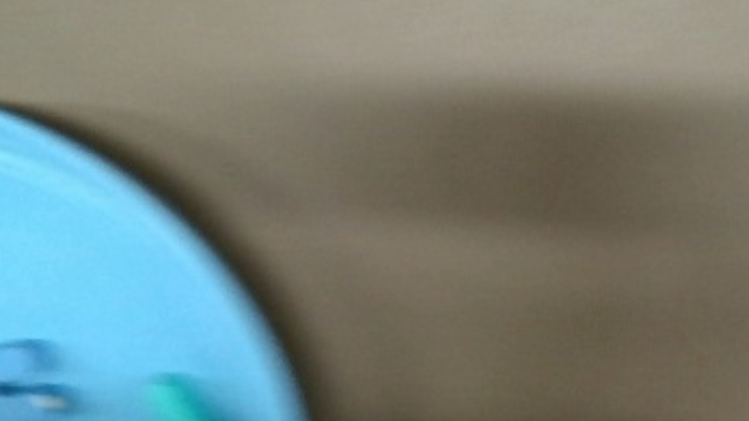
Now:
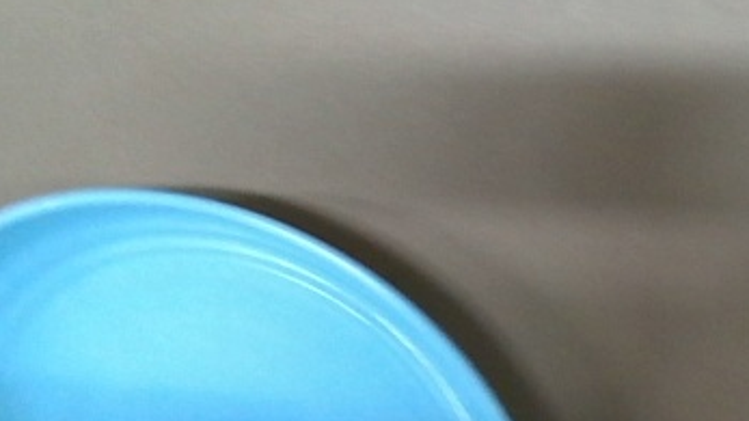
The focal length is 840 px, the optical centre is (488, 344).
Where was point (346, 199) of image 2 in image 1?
[101, 110]
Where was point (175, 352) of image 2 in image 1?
out of view
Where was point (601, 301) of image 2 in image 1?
[345, 212]
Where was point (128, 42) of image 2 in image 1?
out of view
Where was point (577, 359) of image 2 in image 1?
[327, 268]
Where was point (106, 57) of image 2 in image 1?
out of view
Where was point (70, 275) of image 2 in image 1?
out of view
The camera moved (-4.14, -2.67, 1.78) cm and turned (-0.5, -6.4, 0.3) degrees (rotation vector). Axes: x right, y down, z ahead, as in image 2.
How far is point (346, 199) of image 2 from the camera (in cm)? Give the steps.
Match in image 1: (101, 110)
Lens distortion: small
With the camera's turn undone = (101, 110) rotated by (0.5, 6.4, -0.3) degrees = (208, 114)
Disparity in x = 208 − 346 = -138 px
Pixels from centre = 208 − 488 = -280 px
Depth = (focal length × move right − pixels from centre × move ahead) / disparity = (840 × (-4.14) − (-280) × 1.78) / (-138) = (-3477.6 − (-498.4)) / (-138) = -2979.2 / (-138) = 21.6 cm
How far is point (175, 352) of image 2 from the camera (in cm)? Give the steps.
Match in image 1: out of view, so can't triangulate
Estimated depth ≈ 23.0 cm
